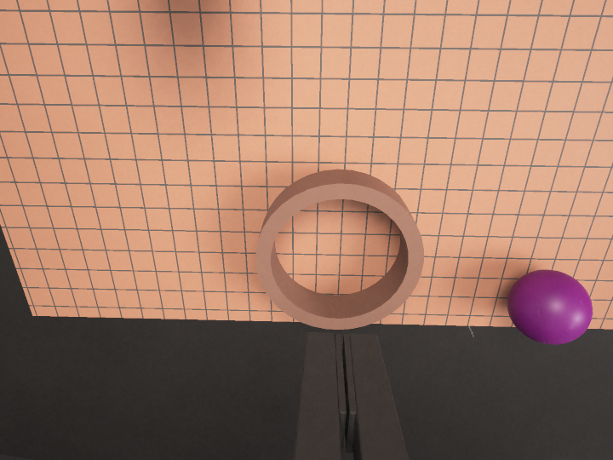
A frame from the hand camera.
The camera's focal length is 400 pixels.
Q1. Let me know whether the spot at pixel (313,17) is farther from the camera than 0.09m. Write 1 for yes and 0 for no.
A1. 1

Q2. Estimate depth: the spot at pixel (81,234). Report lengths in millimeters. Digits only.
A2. 247

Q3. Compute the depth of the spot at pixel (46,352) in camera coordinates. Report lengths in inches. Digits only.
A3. 11

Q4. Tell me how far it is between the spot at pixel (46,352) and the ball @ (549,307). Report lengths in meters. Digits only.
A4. 0.33

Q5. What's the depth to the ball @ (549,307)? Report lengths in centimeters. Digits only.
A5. 22

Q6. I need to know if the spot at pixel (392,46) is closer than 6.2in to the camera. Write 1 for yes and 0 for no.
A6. 0

